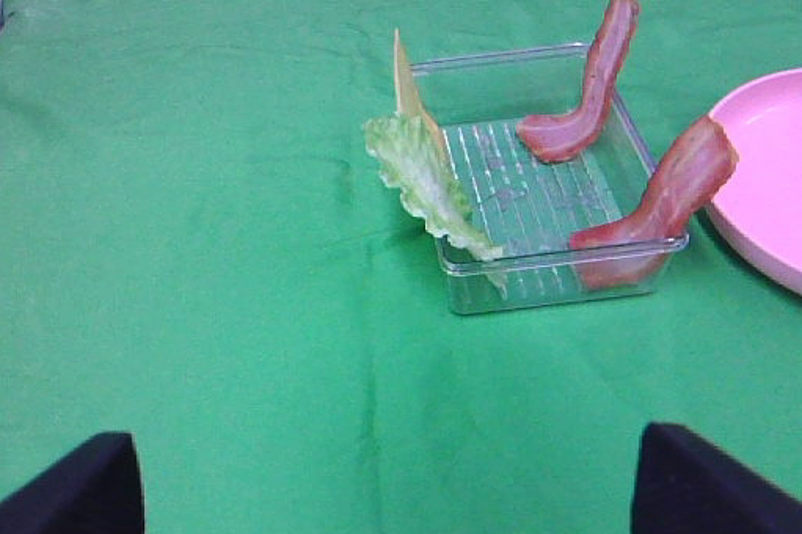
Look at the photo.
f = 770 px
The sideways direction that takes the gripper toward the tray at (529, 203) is right.
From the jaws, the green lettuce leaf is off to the right as seen in the photo.
